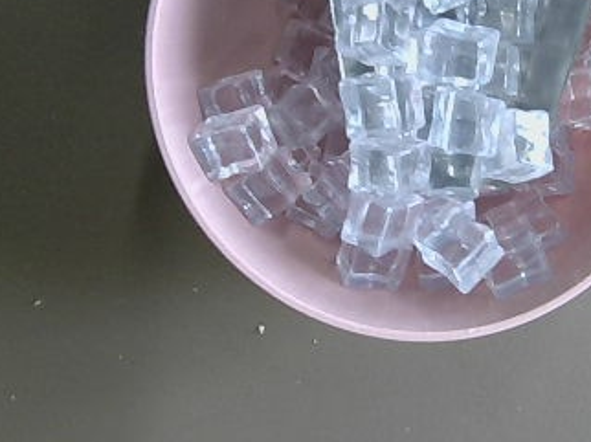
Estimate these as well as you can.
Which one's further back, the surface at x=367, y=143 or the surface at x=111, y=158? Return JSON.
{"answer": "surface at x=111, y=158"}
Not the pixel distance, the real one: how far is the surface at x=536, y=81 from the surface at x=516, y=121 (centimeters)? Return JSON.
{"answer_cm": 2.1}
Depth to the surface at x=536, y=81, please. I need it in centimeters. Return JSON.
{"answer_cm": 30.6}
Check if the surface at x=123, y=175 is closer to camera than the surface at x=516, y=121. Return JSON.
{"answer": false}
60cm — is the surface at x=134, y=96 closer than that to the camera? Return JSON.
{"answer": true}
